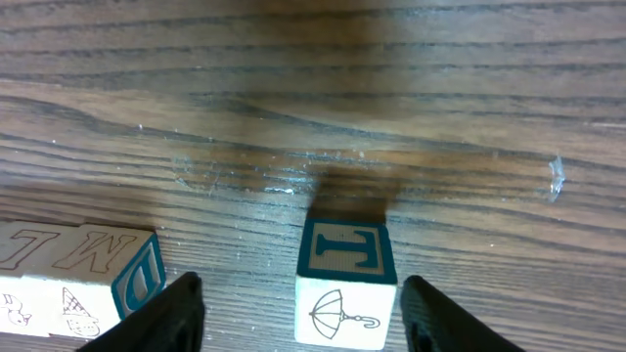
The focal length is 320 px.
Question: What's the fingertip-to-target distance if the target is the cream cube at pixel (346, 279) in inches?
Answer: 0.5

